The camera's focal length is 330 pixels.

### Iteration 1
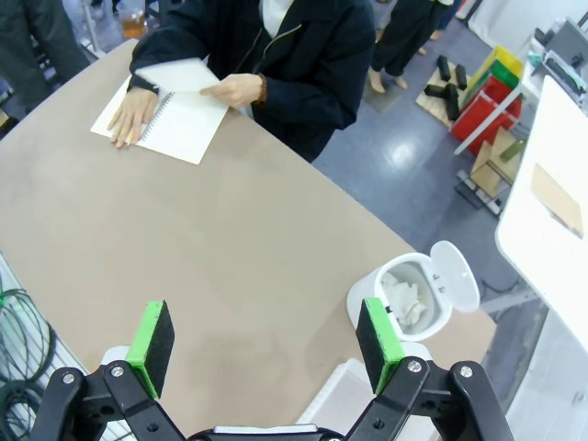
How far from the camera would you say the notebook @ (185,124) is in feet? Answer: 2.2
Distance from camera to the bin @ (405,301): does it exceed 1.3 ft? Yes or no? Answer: Yes
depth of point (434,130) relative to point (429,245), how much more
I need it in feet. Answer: 1.0

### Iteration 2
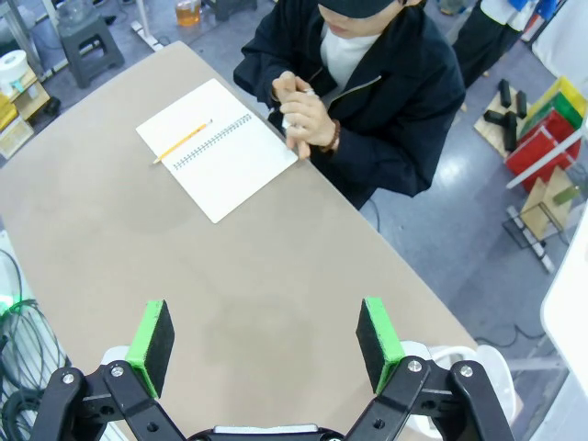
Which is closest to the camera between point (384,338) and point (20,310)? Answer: point (384,338)
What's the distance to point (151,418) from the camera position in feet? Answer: 0.2
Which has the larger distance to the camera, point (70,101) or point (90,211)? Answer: point (70,101)
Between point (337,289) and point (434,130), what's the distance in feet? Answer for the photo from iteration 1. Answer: 6.0
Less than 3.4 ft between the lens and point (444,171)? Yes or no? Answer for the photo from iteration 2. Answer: No

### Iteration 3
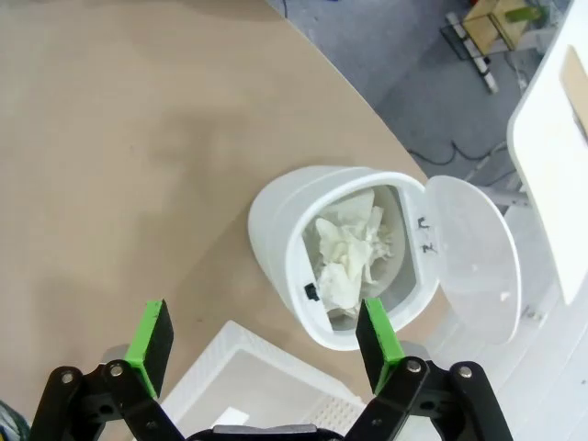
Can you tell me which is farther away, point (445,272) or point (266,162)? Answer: point (266,162)
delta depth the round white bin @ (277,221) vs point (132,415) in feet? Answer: 0.6
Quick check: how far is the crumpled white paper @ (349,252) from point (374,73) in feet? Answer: 4.2
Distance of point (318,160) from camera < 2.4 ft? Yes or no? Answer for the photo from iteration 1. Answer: No
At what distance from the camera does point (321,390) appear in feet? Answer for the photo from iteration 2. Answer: 1.7
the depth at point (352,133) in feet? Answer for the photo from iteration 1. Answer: 6.1
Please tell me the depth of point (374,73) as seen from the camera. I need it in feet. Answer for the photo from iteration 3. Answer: 4.2
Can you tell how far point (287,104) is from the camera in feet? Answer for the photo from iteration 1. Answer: 2.3
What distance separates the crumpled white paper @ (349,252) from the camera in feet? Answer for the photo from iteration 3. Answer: 0.8
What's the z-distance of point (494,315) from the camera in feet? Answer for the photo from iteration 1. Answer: 5.3
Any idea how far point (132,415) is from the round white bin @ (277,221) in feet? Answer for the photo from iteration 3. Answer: 0.6
